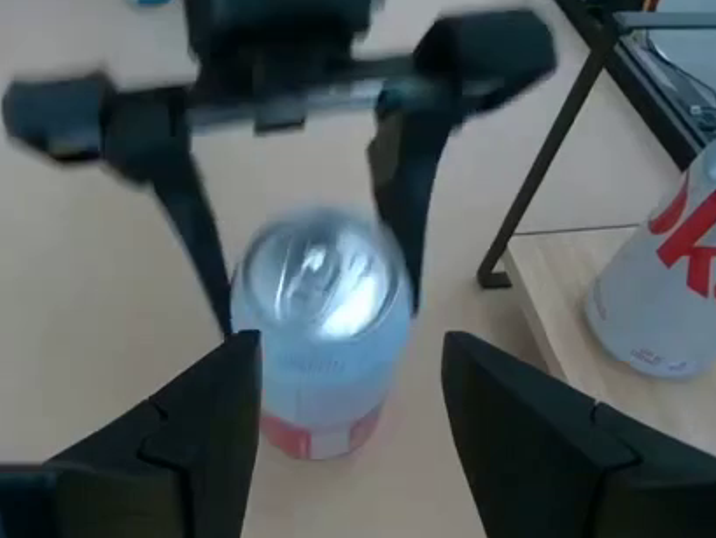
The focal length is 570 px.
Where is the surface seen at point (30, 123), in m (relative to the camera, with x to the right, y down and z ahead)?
(-0.097, -0.043, 0.158)

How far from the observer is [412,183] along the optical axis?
0.20 m

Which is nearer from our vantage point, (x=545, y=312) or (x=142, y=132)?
(x=142, y=132)

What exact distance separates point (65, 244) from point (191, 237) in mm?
208

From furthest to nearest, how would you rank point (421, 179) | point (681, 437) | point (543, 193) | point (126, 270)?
1. point (543, 193)
2. point (126, 270)
3. point (681, 437)
4. point (421, 179)

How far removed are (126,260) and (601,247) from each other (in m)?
0.28

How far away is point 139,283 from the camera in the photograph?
0.33 m

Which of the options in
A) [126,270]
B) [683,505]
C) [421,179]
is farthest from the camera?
[126,270]

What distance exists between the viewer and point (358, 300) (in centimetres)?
17.3

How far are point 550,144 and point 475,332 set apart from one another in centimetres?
11.8

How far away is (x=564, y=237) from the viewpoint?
343 millimetres

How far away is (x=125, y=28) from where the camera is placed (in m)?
0.48

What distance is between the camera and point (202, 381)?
0.08 metres

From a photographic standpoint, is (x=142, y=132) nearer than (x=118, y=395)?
Yes

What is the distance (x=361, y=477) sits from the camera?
284 millimetres

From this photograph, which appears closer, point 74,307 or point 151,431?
point 151,431

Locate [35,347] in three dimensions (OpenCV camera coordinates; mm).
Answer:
(-178, 44, 297)

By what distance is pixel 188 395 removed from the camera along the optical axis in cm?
7.5

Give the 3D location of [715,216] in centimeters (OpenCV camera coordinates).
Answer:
(13.3, -2.0, 22.6)

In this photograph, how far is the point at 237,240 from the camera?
0.36 metres

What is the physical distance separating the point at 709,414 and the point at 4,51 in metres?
0.55

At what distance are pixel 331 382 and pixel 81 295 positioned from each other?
0.21m
